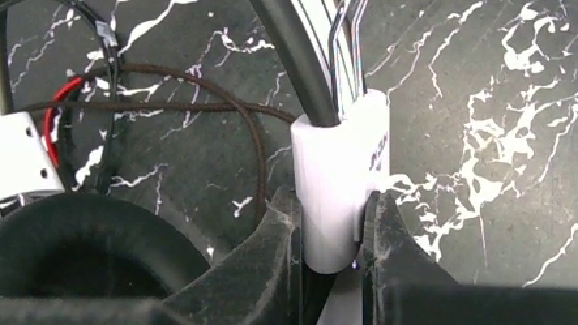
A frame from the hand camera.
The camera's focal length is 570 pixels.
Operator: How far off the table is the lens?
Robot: 0.354 m
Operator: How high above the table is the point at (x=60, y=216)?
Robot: 0.166 m
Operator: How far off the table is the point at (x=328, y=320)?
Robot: 0.210 m
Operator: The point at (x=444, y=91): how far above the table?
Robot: 0.000 m
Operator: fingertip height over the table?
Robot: 0.205 m
